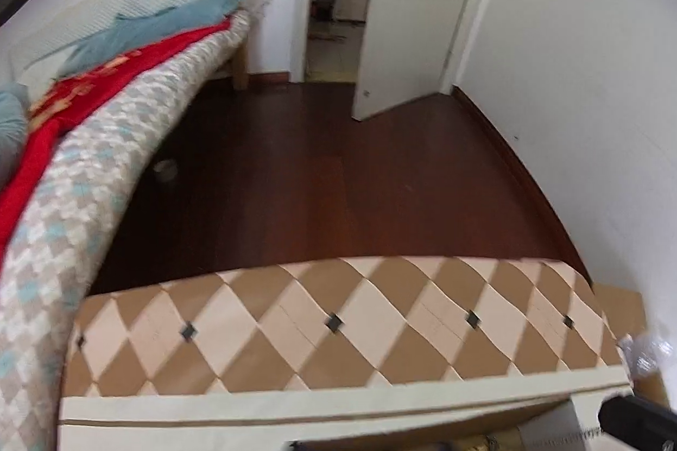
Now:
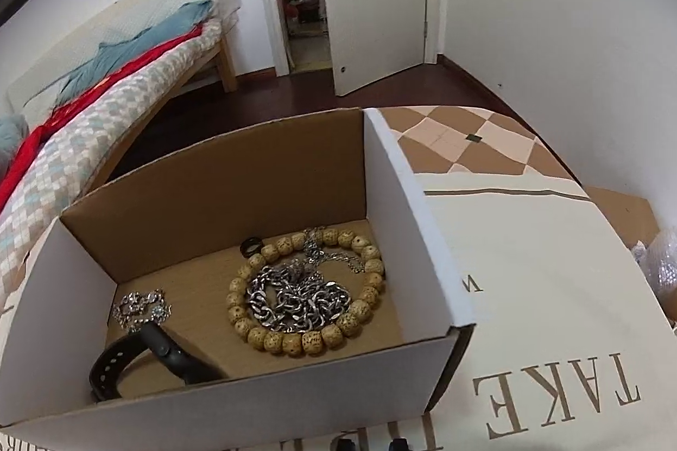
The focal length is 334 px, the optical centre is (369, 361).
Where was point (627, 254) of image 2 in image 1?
hidden
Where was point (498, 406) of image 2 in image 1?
out of view
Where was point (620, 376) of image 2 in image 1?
out of view
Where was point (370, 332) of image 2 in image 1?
out of view
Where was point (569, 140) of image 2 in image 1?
[576, 214]
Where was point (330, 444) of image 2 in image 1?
out of view
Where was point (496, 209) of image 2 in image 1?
[581, 410]
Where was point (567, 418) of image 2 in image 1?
out of view
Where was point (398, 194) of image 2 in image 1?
out of view
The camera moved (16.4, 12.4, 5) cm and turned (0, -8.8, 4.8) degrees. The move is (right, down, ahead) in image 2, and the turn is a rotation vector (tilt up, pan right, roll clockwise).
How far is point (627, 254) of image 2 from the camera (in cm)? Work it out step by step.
Match in image 1: hidden, so can't triangulate
Estimated depth ≈ 17.3 cm
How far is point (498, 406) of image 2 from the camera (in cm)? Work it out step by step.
Match in image 1: out of view, so can't triangulate
Estimated depth ≈ 13.5 cm
